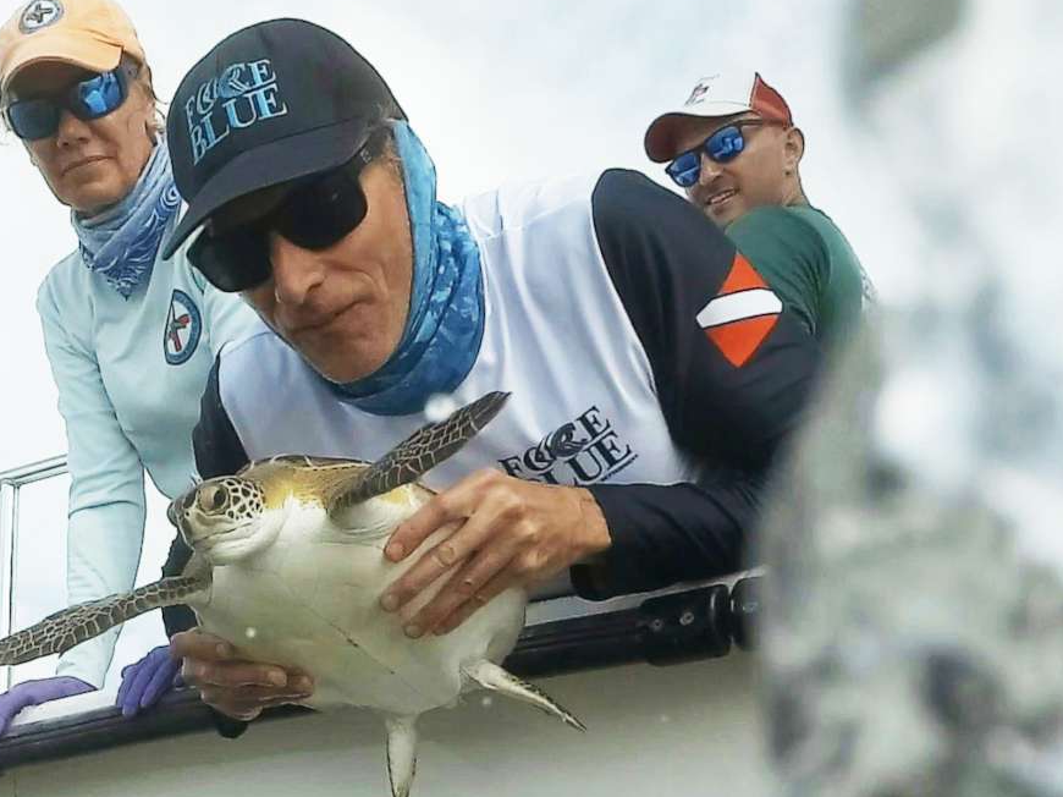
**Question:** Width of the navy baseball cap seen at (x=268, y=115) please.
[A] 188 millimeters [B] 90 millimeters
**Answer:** [A] 188 millimeters

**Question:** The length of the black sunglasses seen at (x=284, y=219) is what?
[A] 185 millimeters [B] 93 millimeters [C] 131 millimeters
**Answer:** [A] 185 millimeters

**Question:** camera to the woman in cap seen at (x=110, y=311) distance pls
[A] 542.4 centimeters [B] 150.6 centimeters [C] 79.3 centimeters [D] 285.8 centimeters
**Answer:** [D] 285.8 centimeters

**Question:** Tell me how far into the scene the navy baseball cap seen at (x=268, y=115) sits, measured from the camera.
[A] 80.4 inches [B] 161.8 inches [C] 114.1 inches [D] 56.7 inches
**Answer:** [A] 80.4 inches

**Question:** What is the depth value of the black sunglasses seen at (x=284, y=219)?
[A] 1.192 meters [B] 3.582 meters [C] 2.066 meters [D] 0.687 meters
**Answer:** [C] 2.066 meters

